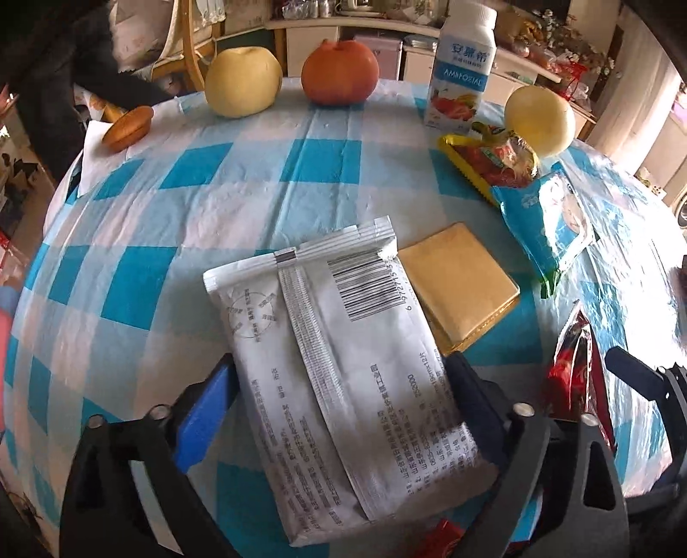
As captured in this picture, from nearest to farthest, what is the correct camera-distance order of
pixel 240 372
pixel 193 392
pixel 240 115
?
pixel 193 392, pixel 240 372, pixel 240 115

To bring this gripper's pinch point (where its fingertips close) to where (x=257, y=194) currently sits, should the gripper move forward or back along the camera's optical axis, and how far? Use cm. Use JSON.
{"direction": "forward", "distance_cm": 3.1}

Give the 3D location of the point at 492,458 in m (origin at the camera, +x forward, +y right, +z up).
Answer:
(0.063, 0.048, -0.057)

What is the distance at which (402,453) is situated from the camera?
0.083 m

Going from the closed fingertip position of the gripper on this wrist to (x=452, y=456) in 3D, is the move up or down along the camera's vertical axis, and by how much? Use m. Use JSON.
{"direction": "down", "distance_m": 0.033}

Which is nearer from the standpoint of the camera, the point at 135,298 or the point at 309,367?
the point at 309,367

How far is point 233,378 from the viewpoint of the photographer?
10.1 centimetres

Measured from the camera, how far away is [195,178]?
6.78 inches

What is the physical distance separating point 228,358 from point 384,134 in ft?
0.666

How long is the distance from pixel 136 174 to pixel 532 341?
0.346m

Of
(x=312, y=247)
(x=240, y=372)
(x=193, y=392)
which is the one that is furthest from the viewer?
(x=312, y=247)

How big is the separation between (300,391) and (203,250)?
4.05 inches

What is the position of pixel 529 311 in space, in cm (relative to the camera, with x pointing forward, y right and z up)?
(12.7, 10.8, -1.6)

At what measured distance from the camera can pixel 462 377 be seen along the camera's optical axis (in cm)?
8.8

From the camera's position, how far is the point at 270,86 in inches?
7.48

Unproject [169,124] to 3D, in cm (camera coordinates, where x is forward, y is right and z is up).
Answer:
(22.4, -21.4, 19.4)

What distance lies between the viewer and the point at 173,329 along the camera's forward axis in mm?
119

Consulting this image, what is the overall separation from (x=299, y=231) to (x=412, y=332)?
0.085 meters

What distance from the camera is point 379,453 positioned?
0.083 m

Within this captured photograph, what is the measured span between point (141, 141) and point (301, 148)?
0.227m

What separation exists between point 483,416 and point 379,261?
3.00 inches

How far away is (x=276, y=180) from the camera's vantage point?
16.8 centimetres

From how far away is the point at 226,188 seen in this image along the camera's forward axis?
165mm

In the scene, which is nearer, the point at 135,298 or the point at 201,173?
the point at 135,298

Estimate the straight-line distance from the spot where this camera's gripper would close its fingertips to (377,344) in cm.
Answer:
3.5

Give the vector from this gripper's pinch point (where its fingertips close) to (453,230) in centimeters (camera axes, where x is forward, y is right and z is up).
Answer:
(1.0, 6.2, 6.6)
